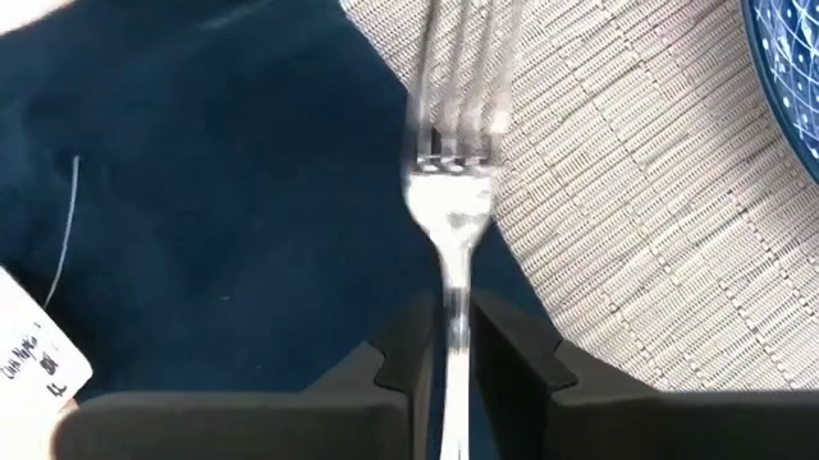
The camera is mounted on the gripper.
### In the gripper's frame of reference, is the white paper tag up or down from the jaws' axis, and how much, in cm? Count up as positive.
-1.7

### is it lined up with the silver fork within 5 cm or not
Yes

### Do you need to move left to be aligned with the white paper tag?
Yes

### What forward distance along the tool axis separates the fingertips from the silver fork, in cm?
2.8

